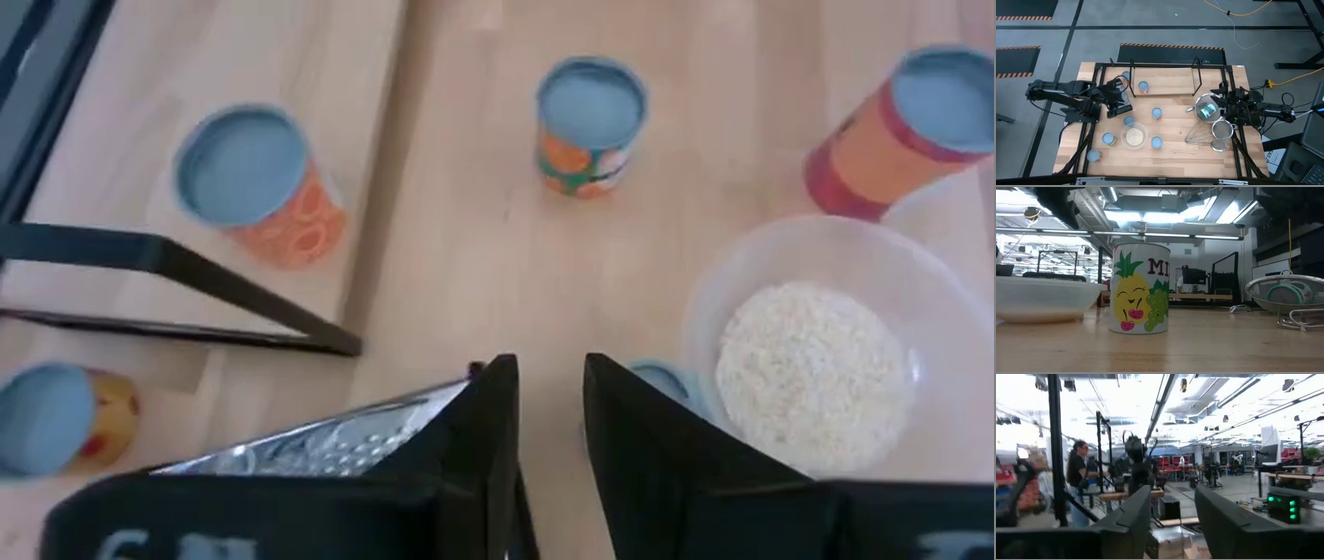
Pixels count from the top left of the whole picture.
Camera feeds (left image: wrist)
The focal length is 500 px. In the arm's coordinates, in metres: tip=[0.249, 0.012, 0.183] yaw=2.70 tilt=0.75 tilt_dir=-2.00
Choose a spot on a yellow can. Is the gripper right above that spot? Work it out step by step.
Yellow can: pixel (54, 418)
Going straight down, the gripper lands at: (523, 451)
Error right in the image ≈ -0.256 m
Error up in the image ≈ 0.015 m
Image right, in the arm's axes = (cos(yaw), sin(yaw)) = (cos(2.70), sin(2.70)) = (-0.904, 0.427)
Image up, in the arm's axes = (-sin(yaw), cos(yaw)) = (-0.427, -0.904)
Move = error right · image right + error up · image up = -0.256 · (-0.904, 0.427) + 0.015 · (-0.427, -0.904) = (0.225, -0.123) m
Target = tip + move = (0.249, 0.012) + (0.225, -0.123) = (0.474, -0.111) m
Distance to move = √(0.225² + (-0.123)²) = 0.256 m
Lined up (within 0.02 m)? 0.256 ≥ 0.02, so no
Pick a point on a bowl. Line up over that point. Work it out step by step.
Bowl: pixel (823, 374)
Going straight down, the gripper lands at: (523, 451)
Error right in the image ≈ 0.169 m
Error up in the image ≈ 0.039 m
Image right, in the arm's axes = (cos(yaw), sin(yaw)) = (cos(2.70), sin(2.70)) = (-0.904, 0.427)
Image up, in the arm's axes = (-sin(yaw), cos(yaw)) = (-0.427, -0.904)
Move = error right · image right + error up · image up = 0.169 · (-0.904, 0.427) + 0.039 · (-0.427, -0.904) = (-0.169, 0.037) m
Target = tip + move = (0.249, 0.012) + (-0.169, 0.037) = (0.080, 0.049) m
Distance to move = √((-0.169)² + 0.037²) = 0.173 m
Lined up before moving (within 0.02 m)? 0.173 ≥ 0.02, so no
